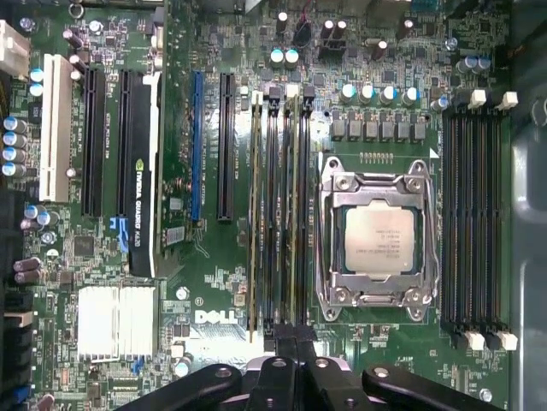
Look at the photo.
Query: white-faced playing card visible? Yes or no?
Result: No.
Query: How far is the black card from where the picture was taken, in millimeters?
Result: 142 millimeters.
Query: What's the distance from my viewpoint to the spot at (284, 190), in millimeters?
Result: 212 millimeters.
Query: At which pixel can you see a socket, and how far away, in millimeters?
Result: (380, 241), 208 millimeters
